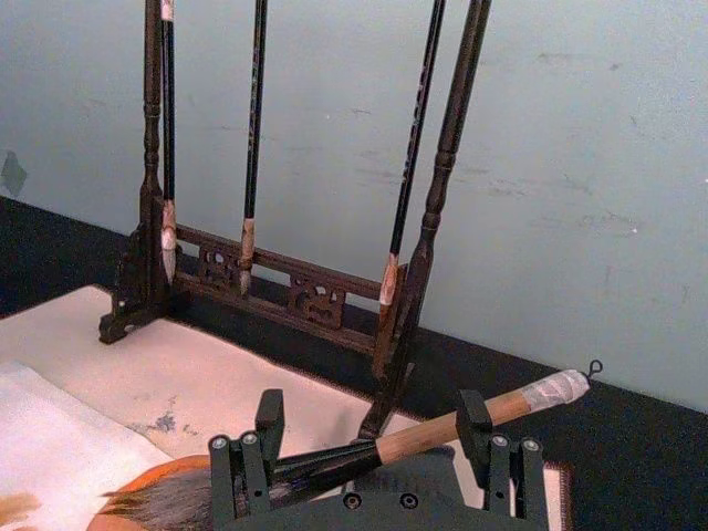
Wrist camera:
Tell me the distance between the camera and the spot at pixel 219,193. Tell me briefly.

Approximately 55.8 centimetres.

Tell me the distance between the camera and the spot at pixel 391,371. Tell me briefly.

Approximately 30.9 centimetres.

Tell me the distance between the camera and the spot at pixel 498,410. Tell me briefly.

Approximately 22.4 centimetres.

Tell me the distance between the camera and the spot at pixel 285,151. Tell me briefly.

Approximately 50.3 centimetres.

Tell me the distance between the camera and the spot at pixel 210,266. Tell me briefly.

Approximately 38.1 centimetres.

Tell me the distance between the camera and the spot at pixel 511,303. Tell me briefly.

Approximately 45.1 centimetres.

